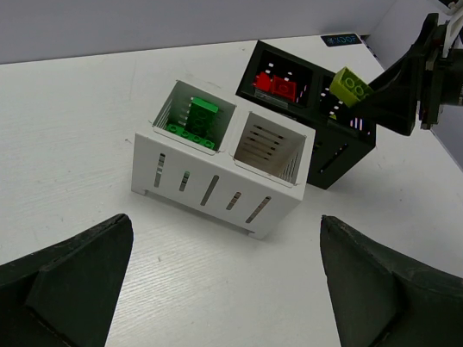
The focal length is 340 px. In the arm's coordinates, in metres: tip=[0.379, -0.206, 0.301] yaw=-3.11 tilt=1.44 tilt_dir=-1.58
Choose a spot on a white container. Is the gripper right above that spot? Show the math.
White container: pixel (247, 182)
Going straight down, the gripper lands at: (156, 324)
Error right in the image ~ 0.067 m
Error up in the image ~ 0.128 m
Image right, in the arm's axes = (cos(yaw), sin(yaw)) = (cos(-3.11), sin(-3.11)) = (-1.000, -0.032)
Image up, in the arm's axes = (-sin(yaw), cos(yaw)) = (0.032, -1.000)
Move = error right * image right + error up * image up = 0.067 * (-1.000, -0.032) + 0.128 * (0.032, -1.000) = (-0.063, -0.130) m
Target = tip + move = (0.379, -0.206) + (-0.063, -0.130) = (0.316, -0.336) m
Length of the move = sqrt((-0.063)**2 + (-0.130)**2) = 0.144 m
Lined up (within 0.02 m)? 0.144 >= 0.02, so no
